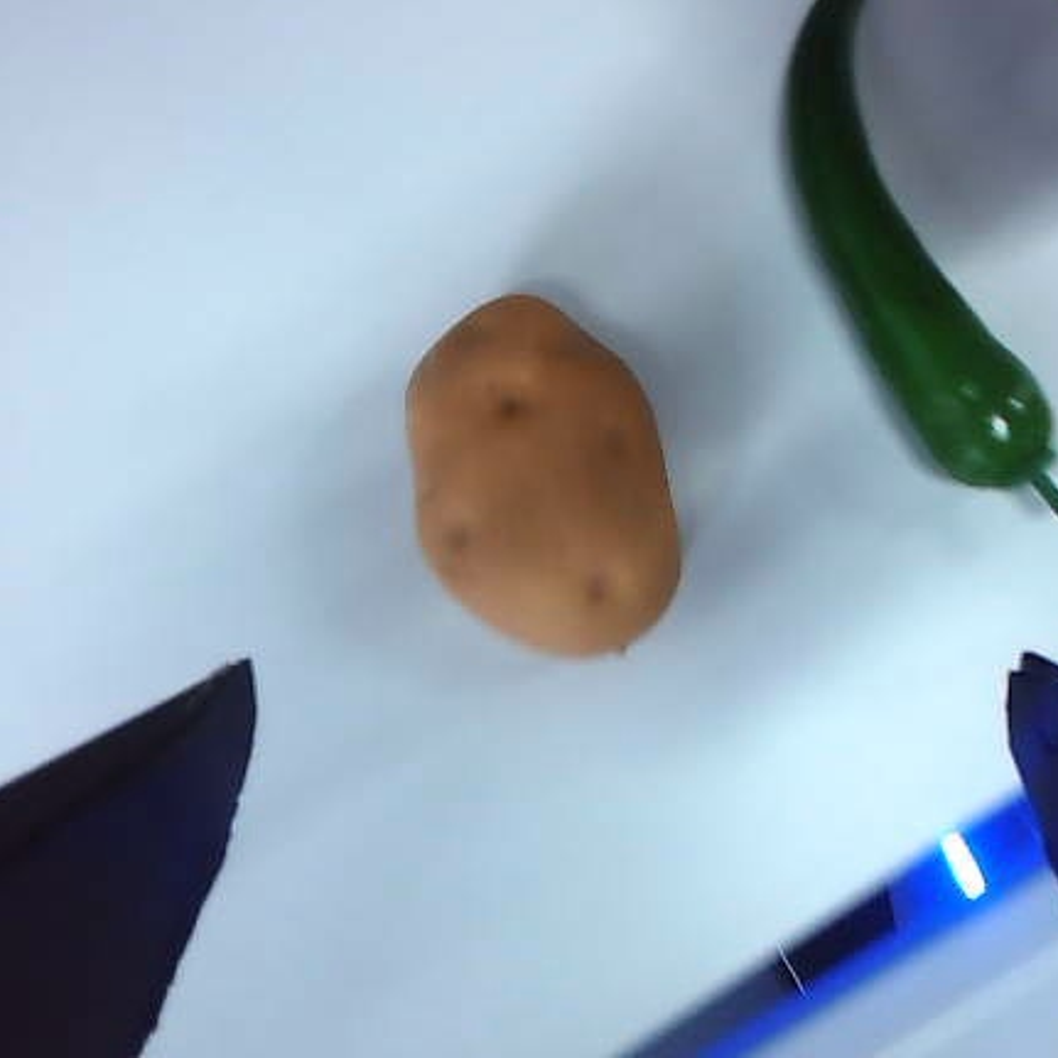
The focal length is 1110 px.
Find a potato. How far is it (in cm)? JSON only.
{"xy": [541, 477], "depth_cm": 24.9}
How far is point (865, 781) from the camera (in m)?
0.303
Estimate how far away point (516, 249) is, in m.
0.322
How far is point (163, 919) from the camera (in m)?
0.078
